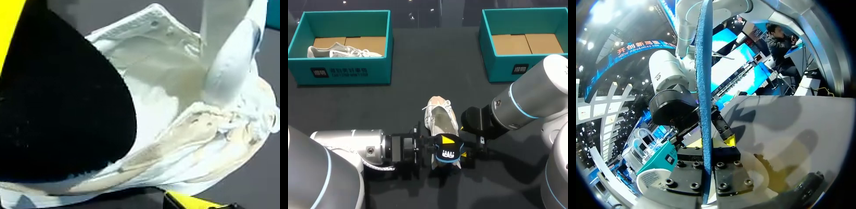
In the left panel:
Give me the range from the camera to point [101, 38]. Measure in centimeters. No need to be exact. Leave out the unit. 14
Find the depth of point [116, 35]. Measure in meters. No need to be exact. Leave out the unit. 0.14
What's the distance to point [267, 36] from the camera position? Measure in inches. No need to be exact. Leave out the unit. 15
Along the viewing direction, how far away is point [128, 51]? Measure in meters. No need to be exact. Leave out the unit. 0.15
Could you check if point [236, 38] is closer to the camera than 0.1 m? yes
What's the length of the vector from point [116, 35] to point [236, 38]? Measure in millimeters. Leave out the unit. 77
